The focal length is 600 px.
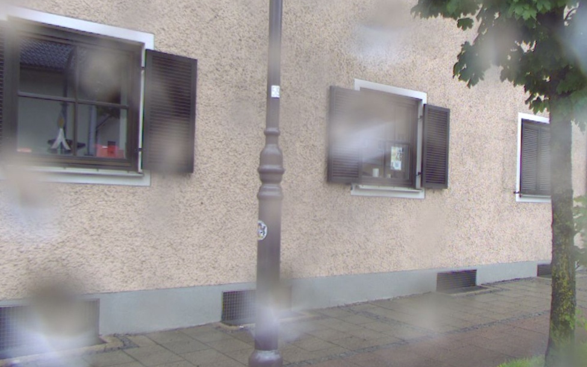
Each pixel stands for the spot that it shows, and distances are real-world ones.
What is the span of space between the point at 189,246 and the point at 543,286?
18.8ft

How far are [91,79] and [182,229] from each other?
3729 millimetres

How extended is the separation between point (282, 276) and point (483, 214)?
12.9 ft

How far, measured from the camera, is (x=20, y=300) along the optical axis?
520 centimetres

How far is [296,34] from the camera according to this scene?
8.75 feet

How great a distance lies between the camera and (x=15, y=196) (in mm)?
5220

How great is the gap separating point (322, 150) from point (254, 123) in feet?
3.28

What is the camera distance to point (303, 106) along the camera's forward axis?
23.2ft

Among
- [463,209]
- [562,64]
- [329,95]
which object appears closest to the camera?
[562,64]

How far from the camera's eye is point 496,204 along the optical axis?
9501mm

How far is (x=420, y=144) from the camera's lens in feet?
27.7

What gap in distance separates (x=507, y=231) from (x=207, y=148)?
5.61 m

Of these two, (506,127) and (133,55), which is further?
(506,127)

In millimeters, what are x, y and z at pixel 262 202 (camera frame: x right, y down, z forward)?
(-343, 209, 6765)

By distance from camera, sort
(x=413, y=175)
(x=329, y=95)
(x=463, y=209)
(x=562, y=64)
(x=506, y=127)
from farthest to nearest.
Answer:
(x=506, y=127), (x=463, y=209), (x=413, y=175), (x=329, y=95), (x=562, y=64)

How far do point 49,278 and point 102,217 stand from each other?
702mm

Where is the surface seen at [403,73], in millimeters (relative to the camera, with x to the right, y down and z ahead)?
(1483, -1434, 8107)

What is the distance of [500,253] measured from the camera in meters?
9.54

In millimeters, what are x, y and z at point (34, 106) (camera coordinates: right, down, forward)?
(-4744, -1339, 11067)

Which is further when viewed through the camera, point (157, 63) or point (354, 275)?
point (354, 275)

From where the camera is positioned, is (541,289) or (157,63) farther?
(541,289)

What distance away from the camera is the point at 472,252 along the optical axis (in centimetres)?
911

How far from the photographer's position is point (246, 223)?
21.7ft
